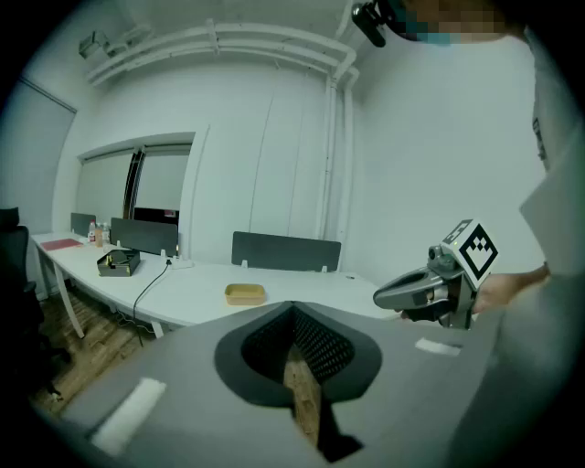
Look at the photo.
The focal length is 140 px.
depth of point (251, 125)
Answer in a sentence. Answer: From the lens, point (251, 125) is about 96.2 centimeters away.
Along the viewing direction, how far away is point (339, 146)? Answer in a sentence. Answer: By my estimate, point (339, 146) is 113.4 centimeters from the camera.
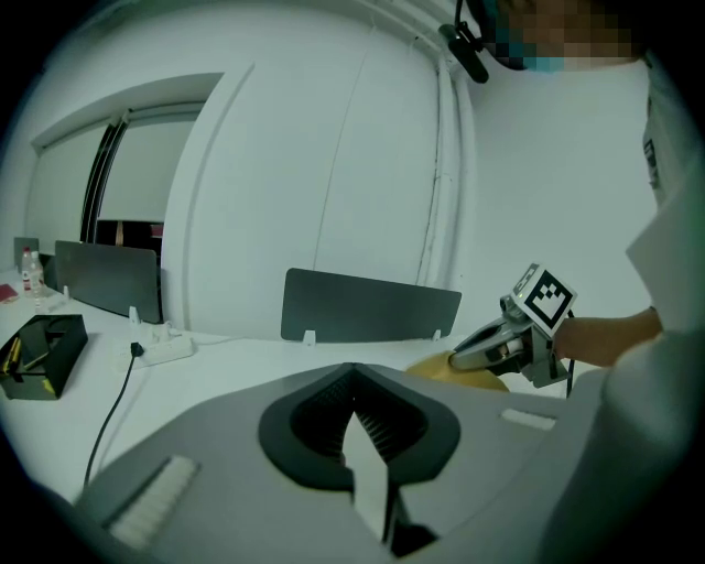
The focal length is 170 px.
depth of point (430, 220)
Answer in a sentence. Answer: From the lens, point (430, 220) is about 75.2 centimeters away.
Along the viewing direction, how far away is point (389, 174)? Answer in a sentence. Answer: By my estimate, point (389, 174) is 65.1 centimeters from the camera.
